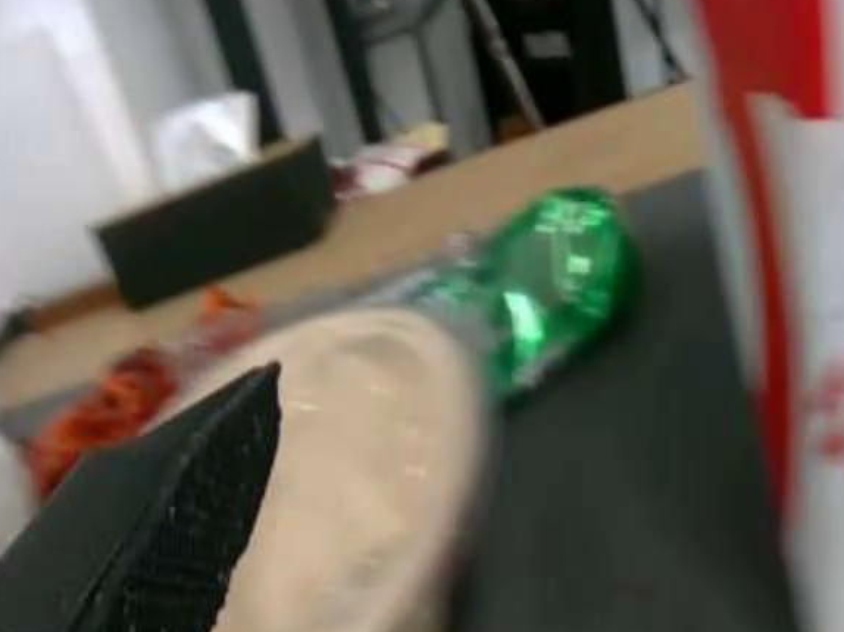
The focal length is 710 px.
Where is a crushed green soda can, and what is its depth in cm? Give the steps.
Position in the image: (538, 285)
Edge pixels: (473, 341), (618, 208)
Apparent size = sqrt((618 - 473)**2 + (341 - 208)**2) = 197 px
Real size ~ 10.8 cm
Distance from the camera = focal length * real size / apparent size = 710 * 10.8 / 197 = 38.9 cm
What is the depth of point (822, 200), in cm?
14.7
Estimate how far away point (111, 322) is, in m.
0.76
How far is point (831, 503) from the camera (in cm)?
17.4
